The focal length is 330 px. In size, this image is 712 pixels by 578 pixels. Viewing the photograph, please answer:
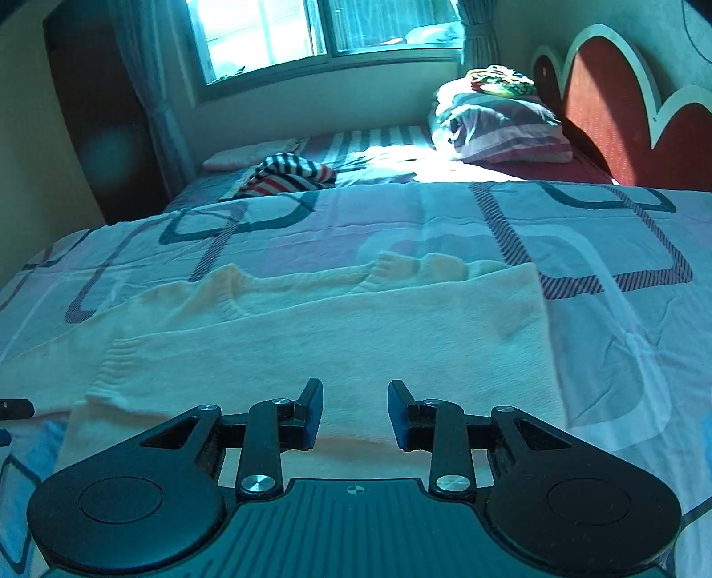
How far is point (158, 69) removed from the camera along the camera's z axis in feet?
4.418

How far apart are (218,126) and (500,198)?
1978 mm

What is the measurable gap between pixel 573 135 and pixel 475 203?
132.0 centimetres

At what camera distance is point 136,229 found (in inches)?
19.79

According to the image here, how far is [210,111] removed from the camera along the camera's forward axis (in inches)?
65.56

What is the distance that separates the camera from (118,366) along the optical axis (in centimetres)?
24.4

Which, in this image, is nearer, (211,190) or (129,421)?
(129,421)

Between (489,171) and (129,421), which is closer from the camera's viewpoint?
(129,421)

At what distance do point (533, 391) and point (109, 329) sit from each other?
15.85 inches

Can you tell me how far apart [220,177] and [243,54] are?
0.960 metres

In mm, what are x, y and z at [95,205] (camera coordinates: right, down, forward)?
(-2218, -869, 2073)

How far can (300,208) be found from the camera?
16.50 inches

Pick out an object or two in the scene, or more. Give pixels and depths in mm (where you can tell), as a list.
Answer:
- patterned bedspread (600, 222): 313 mm
- cream sweater (337, 337): 236 mm
- striped garment (285, 176): 878 mm
- window (266, 31)

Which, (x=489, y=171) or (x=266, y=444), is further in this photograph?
(x=489, y=171)

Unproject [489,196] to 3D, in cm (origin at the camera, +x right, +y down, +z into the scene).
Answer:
(17.2, -14.3, 38.6)

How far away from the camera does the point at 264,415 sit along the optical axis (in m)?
0.085

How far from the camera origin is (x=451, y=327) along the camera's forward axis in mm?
226

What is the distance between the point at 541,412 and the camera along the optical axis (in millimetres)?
168
